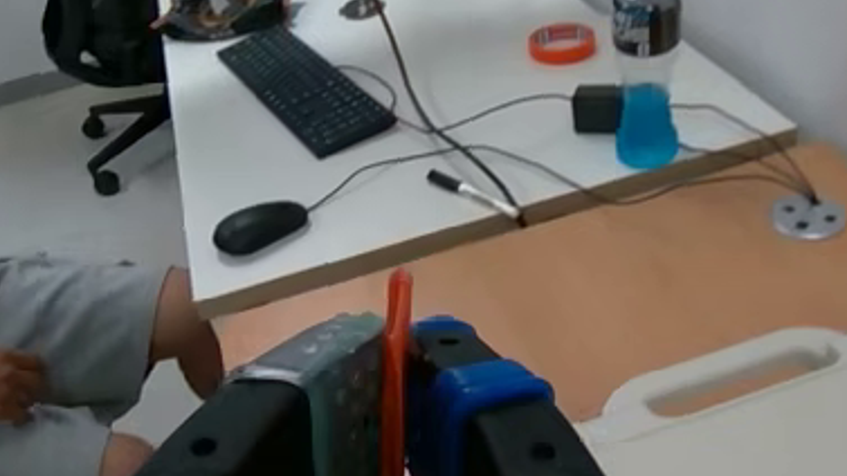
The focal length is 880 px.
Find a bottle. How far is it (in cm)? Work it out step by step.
Location: (648, 3)
Edge pixels: (618, 61), (675, 61)
Size in pixels = 675 − 618 = 57 px
Physical size ≈ 5.7 cm
Distance from the camera = focal length × physical size / size in pixels = 880 × 5.7 / 57 = 88.0 cm
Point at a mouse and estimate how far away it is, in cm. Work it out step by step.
Location: (259, 227)
Edge pixels: (218, 247), (303, 204)
Size in pixels = √((303 − 218)² + (247 − 204)²) = 95 px
Physical size ≈ 10.2 cm
Distance from the camera = focal length × physical size / size in pixels = 880 × 10.2 / 95 = 94.5 cm
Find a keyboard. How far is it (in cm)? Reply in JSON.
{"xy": [299, 86], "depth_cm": 119.1}
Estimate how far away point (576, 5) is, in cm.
131.2
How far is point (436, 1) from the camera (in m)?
1.398
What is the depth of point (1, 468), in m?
0.975
